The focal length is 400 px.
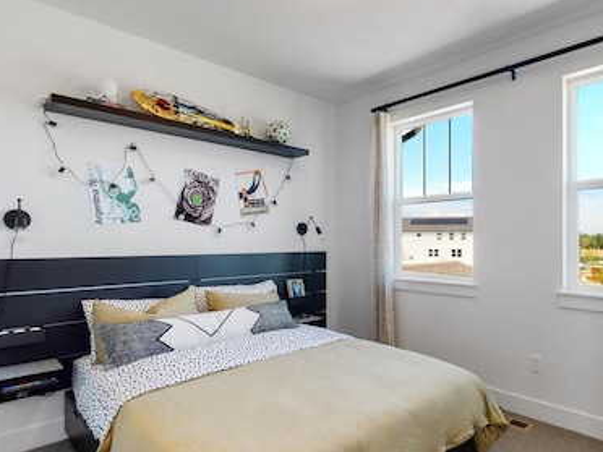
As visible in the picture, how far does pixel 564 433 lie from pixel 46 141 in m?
3.73

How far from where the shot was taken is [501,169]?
109 inches

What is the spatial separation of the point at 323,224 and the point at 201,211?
1.28 meters

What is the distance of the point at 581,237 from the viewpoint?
2446 millimetres

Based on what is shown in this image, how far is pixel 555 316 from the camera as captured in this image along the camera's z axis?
245 centimetres

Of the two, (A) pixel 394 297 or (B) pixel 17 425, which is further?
(A) pixel 394 297

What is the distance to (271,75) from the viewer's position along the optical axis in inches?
142

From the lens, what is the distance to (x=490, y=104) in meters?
2.86

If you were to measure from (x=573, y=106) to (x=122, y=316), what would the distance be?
3.15 metres

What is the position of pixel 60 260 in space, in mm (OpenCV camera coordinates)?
(-1453, 218, 2711)

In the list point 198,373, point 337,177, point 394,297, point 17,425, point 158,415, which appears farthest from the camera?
point 337,177

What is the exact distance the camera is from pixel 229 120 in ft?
11.2

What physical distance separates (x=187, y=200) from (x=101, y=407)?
1.64 m

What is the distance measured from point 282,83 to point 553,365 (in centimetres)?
317

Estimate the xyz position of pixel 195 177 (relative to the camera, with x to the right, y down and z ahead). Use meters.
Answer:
(-0.80, -0.37, 3.32)

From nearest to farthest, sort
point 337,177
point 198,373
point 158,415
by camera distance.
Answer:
1. point 158,415
2. point 198,373
3. point 337,177

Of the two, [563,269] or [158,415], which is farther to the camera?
[563,269]

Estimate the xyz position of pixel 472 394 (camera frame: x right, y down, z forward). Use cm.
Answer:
(88, 87, 192)

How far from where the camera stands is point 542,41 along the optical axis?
8.47 ft

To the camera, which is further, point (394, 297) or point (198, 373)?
point (394, 297)

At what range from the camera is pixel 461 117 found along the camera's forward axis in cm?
322

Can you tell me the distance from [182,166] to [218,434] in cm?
223

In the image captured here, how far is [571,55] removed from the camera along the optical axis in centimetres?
243
